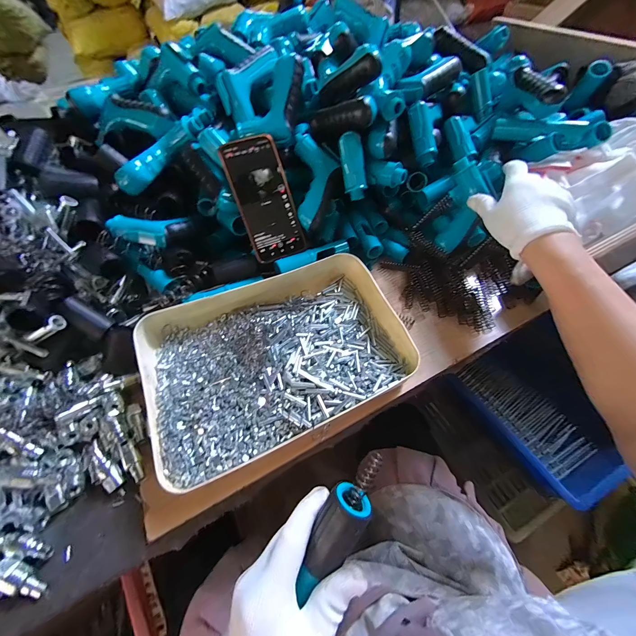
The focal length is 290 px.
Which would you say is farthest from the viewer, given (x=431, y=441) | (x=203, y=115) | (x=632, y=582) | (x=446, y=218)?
(x=431, y=441)

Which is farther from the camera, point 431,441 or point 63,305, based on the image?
point 431,441

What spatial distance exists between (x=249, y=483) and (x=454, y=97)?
0.647m

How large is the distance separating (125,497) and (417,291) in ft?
1.558

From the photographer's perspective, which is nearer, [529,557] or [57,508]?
[57,508]

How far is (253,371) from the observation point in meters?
0.366

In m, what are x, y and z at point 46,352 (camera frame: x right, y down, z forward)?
(-0.343, 0.043, 0.363)

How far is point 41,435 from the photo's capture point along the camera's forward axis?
35.4cm

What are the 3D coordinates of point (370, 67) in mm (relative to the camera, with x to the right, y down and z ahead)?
(70, -335, 385)

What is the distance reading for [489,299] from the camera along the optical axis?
45.2 cm

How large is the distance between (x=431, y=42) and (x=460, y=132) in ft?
0.467

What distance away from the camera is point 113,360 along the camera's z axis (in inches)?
15.34

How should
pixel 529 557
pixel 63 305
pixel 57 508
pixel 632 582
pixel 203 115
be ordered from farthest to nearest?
pixel 529 557 > pixel 203 115 > pixel 63 305 > pixel 57 508 > pixel 632 582

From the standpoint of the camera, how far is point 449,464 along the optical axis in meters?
0.627

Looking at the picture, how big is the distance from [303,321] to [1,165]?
47.4cm

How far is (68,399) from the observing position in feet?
1.210

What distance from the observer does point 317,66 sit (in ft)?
1.576

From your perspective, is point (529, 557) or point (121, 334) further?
point (529, 557)

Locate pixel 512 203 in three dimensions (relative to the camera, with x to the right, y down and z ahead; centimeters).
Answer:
(23.5, -13.9, 34.9)

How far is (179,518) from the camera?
0.324 metres

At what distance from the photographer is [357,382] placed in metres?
0.354

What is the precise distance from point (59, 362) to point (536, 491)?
0.850m

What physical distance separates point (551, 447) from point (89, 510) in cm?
76.6
